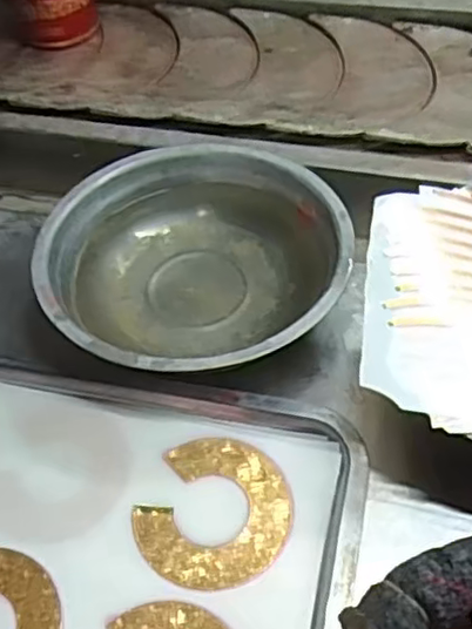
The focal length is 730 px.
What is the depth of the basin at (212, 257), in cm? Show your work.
Endpoints: (31, 257), (353, 257)
Real span ≈ 21.3 cm
Apparent span = 353 − 31 = 322 px
Depth = focal length × real span / apparent span = 730 × 21.3 / 322 = 48.3 cm
